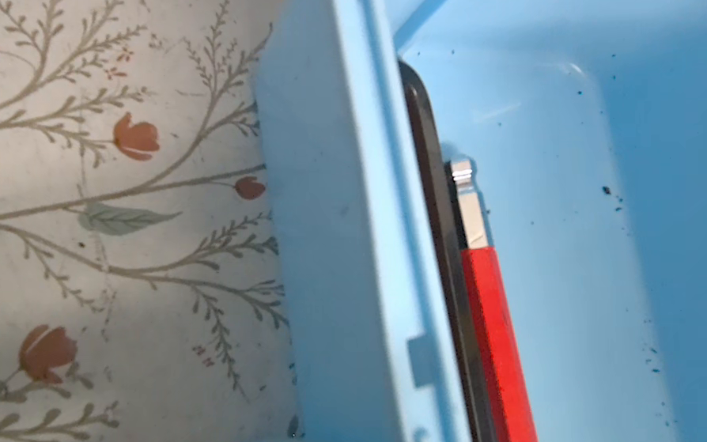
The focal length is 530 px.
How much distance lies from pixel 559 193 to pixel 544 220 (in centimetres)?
1.2

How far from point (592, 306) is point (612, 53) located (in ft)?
0.275

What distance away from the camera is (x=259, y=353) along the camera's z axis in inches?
5.48

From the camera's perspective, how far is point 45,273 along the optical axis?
121 mm

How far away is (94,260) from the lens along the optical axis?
126 mm

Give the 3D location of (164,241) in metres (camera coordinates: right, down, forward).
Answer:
(-0.048, 0.005, 0.134)

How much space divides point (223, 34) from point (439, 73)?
0.068 m

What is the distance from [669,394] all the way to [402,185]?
0.535ft

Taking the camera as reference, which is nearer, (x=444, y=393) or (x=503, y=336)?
(x=444, y=393)

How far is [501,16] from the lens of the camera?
167 millimetres

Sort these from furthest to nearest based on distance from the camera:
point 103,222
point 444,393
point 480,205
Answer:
point 480,205 → point 103,222 → point 444,393

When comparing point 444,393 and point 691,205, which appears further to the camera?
point 691,205

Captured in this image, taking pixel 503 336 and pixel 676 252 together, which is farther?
pixel 676 252

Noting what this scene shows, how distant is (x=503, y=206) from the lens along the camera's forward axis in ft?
0.578

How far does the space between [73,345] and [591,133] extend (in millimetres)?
180

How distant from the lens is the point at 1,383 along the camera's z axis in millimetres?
113

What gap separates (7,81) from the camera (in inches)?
4.95

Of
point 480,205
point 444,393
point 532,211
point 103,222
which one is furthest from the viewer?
point 532,211

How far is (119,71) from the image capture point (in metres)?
0.138

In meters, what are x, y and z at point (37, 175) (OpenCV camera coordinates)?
(-0.075, -0.010, 0.125)

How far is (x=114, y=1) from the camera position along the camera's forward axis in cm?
14.1

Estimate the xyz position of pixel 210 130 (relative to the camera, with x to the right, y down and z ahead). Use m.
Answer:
(-0.039, -0.023, 0.146)

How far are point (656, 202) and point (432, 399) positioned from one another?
150 mm
